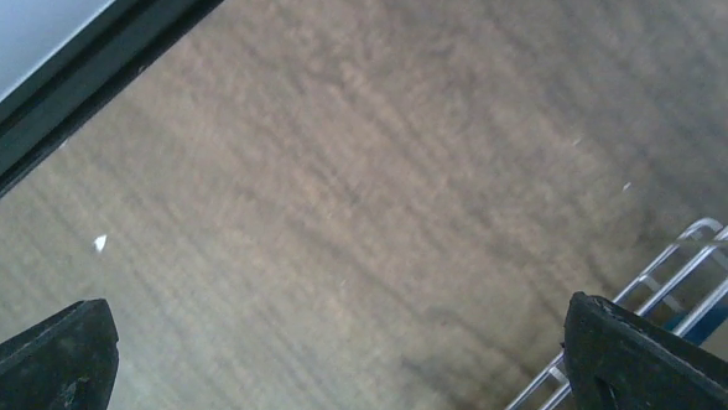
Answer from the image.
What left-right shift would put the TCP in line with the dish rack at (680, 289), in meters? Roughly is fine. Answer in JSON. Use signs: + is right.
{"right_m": 0.18}
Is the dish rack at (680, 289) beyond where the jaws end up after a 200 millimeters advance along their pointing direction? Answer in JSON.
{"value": false}
